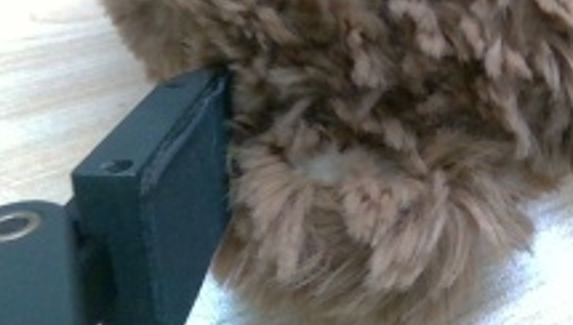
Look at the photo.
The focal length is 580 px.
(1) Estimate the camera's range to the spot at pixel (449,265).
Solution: About 86 mm.
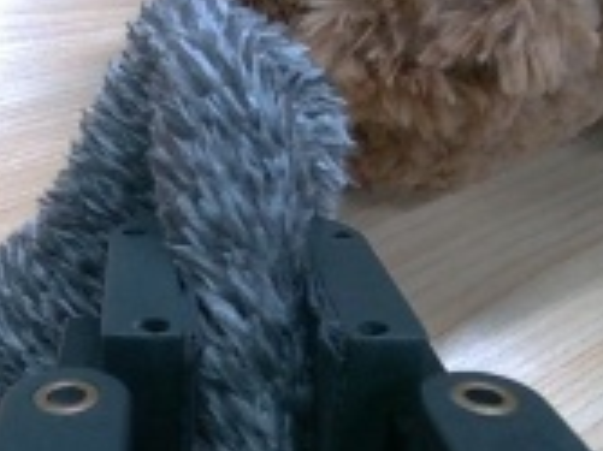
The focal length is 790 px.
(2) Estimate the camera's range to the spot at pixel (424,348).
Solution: About 84 mm.
